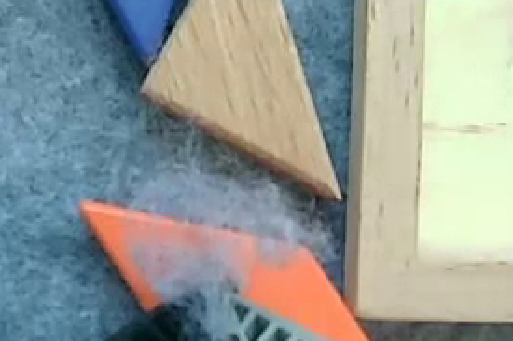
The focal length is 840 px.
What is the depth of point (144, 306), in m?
0.125
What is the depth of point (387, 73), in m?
0.127
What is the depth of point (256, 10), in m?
0.126
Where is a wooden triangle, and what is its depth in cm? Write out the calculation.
Pixel: (239, 71)
Opposite edges: (146, 95), (296, 49)
Size in the image = √((296 − 146)² + (95 − 49)²) = 157 px
Actual size ≈ 2.3 cm
Depth = focal length × actual size ÷ size in the image = 840 × 2.3 ÷ 157 = 12.3 cm
